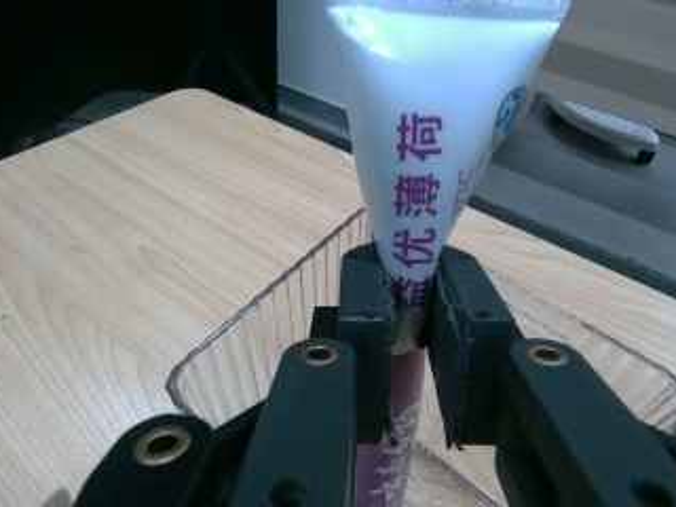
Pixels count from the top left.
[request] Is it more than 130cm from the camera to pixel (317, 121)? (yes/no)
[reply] yes
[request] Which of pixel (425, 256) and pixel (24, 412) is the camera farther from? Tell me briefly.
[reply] From the camera's viewpoint, the farther of pixel (425, 256) and pixel (24, 412) is pixel (24, 412).
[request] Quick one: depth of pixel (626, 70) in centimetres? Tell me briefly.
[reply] The z-distance from the camera to pixel (626, 70) is 100.6cm.
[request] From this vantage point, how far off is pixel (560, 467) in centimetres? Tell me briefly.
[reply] Along the camera's viewing axis, pixel (560, 467) is 5.3cm out.
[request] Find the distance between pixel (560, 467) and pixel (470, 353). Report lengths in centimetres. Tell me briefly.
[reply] The distance separating pixel (560, 467) and pixel (470, 353) is roughly 2.4cm.
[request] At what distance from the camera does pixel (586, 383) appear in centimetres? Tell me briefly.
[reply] Pixel (586, 383) is at a depth of 6.2cm.
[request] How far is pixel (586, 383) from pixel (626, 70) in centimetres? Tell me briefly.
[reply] Going straight from pixel (586, 383) to pixel (626, 70) covers 121.4cm.
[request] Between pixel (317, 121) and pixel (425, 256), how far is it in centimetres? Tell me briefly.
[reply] The real-world distance between pixel (425, 256) and pixel (317, 121) is approximately 155.4cm.
